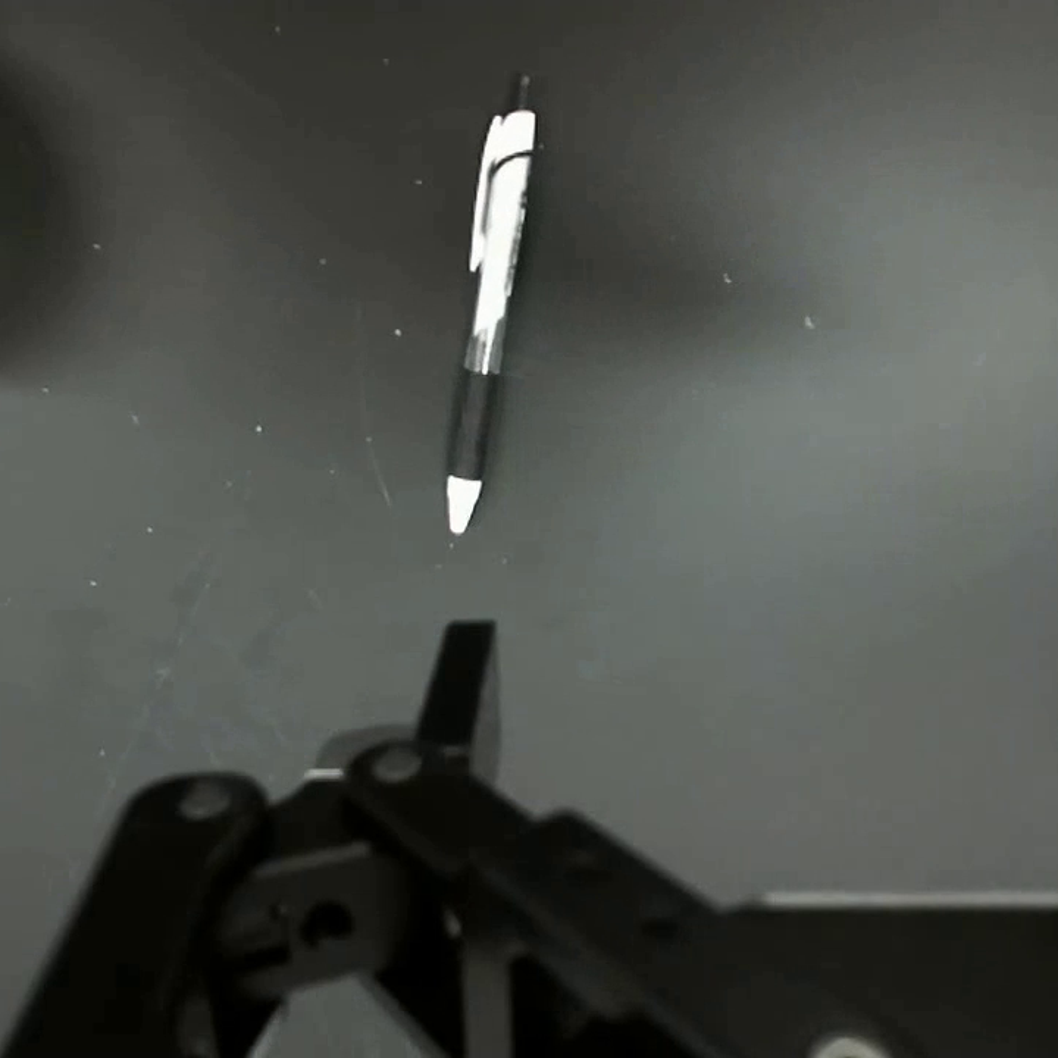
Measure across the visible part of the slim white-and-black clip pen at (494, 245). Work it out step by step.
Physical span: about 14.3 cm
Opposite edges: (453, 535), (519, 77)
Span in pixels = sqrt((519 - 453)^2 + (535 - 77)^2) = 463 px
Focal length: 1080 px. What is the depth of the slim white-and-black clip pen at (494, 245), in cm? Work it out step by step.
Distance from the camera = focal length * physical span / span in pixels = 1080 * 14.3 / 463 = 33.4 cm
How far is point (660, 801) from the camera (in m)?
0.40
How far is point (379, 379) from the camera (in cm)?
34.6
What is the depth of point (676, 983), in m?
0.08
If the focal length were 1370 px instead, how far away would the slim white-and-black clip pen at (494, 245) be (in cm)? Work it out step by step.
Distance from the camera = focal length * physical span / span in pixels = 1370 * 14.3 / 463 = 42.3 cm
